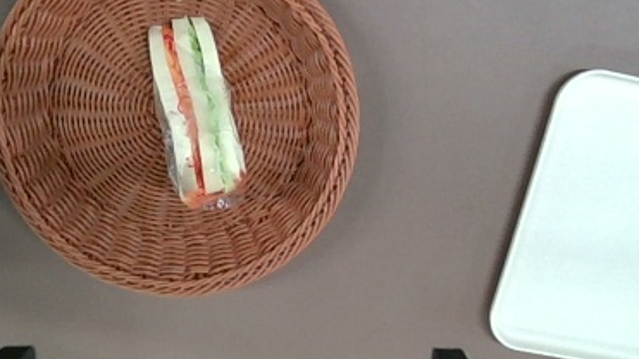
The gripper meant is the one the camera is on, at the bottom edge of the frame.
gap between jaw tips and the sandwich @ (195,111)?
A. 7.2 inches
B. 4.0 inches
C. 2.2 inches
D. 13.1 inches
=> D
